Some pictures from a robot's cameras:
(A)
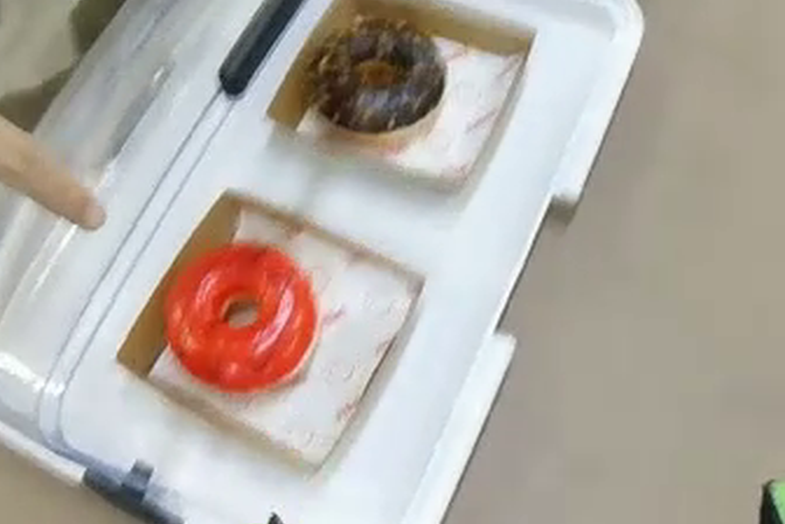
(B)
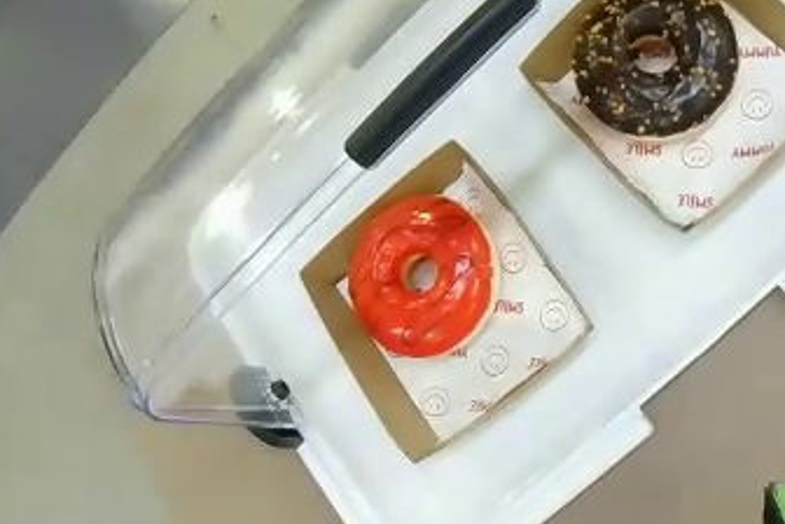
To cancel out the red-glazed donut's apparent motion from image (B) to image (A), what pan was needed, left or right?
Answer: left
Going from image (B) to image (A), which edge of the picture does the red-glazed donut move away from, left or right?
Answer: right
